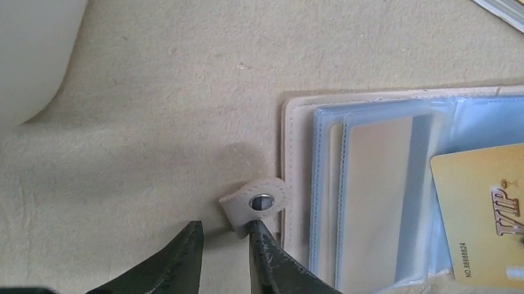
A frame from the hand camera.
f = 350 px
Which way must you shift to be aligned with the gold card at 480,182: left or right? Right
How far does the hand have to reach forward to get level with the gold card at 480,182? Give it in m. 0.018 m
